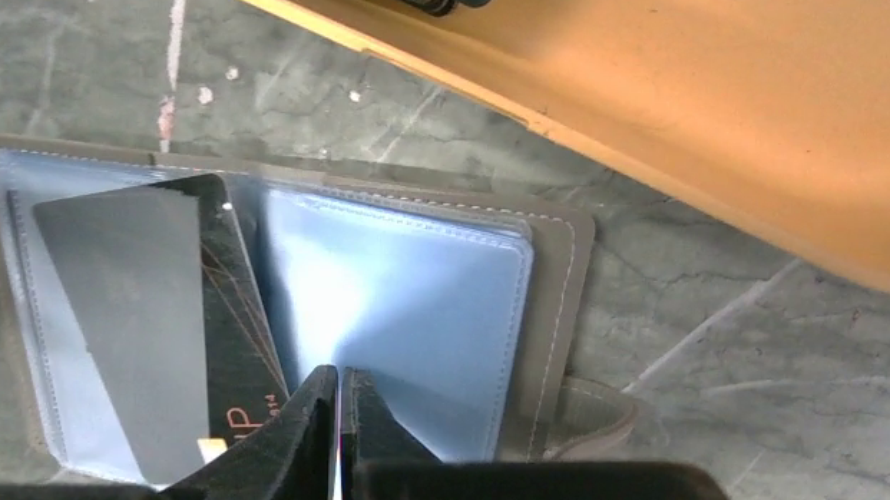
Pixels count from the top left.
Input: What's the left-right separation from the fingertips to the yellow tray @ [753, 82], in mm? Positive means right.
Output: 74
